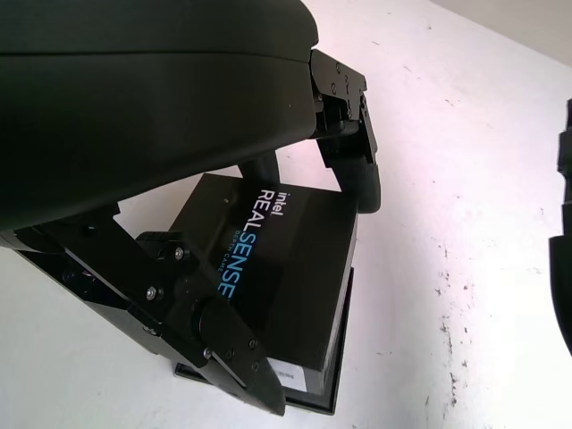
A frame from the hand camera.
The camera's distance to point (499, 305) comes out to 32.1 centimeters.
The Euclidean distance from point (33, 338) to point (488, 332) measures 34.0 centimeters.
In the real scene, point (499, 305) and point (476, 409) are separated by 9.7 centimeters, point to point.
Seen from the camera, of point (33, 338) and point (488, 332) the further one is point (488, 332).
The depth of point (476, 409) minus the depth of point (37, 307) comes out to 6.7 centimeters.
The extra depth of point (367, 50) over point (488, 364) is 12.8 centimeters.
